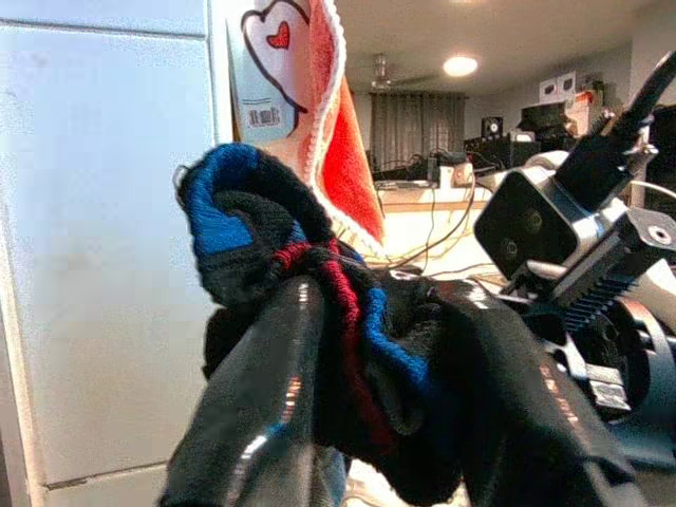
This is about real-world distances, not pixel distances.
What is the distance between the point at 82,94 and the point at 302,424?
0.919ft

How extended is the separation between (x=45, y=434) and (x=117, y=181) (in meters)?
0.172

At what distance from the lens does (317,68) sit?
34.2 centimetres

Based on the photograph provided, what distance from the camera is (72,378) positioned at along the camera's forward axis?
282 mm

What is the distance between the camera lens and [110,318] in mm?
284

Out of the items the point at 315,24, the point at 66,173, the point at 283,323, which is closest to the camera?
the point at 283,323

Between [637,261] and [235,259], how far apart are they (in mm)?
108

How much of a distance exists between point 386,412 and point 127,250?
25.2 cm

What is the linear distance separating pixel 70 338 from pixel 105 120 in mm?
141

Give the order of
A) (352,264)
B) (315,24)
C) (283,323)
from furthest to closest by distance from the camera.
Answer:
(315,24)
(352,264)
(283,323)

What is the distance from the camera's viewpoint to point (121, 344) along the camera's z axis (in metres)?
0.290

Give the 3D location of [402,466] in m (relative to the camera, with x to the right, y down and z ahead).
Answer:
(0.012, 0.040, 0.080)

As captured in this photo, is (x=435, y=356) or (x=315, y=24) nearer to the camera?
(x=435, y=356)

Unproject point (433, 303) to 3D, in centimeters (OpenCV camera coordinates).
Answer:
(2.0, 1.1, 9.3)

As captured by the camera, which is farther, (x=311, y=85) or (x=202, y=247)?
(x=311, y=85)

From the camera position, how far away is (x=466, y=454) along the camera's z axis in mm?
74

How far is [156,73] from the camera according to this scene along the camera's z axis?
10.79 inches

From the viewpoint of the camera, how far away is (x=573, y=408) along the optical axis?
6.1cm

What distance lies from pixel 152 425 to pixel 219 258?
0.264m

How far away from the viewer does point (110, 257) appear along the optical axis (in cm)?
27.8

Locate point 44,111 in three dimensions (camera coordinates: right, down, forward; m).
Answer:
(-0.177, -0.086, 0.256)

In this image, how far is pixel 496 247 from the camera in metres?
0.181
